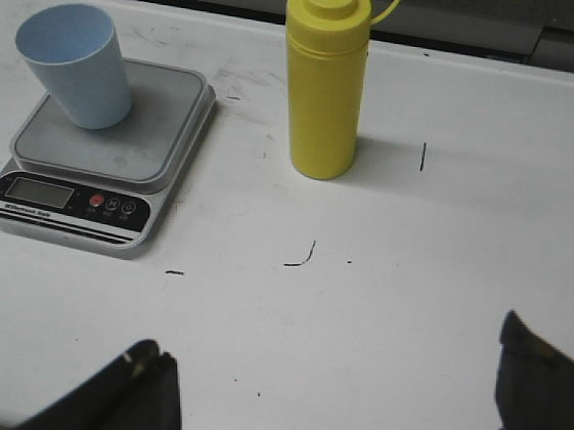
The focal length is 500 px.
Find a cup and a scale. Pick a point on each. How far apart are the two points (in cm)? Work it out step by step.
Cup: at (67, 43), depth ≈ 43.2 cm
Scale: at (92, 189), depth ≈ 44.2 cm
Offset across the image ≈ 12.4 cm
Depth offset = 44.2 - 43.2 = 1.0 cm
Straight-line distance = √(offset across the image² + depth offset²) = √(12.4² + 1.0²) = 12.4 cm
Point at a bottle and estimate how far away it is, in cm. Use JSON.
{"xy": [328, 31], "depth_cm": 35.0}
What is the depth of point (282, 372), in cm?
38.5
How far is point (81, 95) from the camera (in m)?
0.41
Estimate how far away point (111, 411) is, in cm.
8.6
